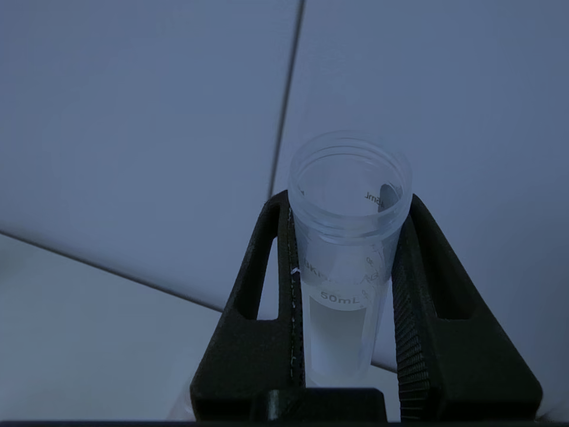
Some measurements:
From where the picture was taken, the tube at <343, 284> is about 5.7 in away.
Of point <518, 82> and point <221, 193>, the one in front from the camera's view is point <518, 82>.
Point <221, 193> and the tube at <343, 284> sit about 10.7 in from each other.
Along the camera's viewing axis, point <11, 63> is 15.0 in out.
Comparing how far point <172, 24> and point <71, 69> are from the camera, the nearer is point <172, 24>.
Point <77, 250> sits 21.2 in from the camera.
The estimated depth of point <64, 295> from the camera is 19.6 in.
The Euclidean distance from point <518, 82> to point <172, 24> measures 10.3 in.
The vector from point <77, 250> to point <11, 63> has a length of 9.8 in.
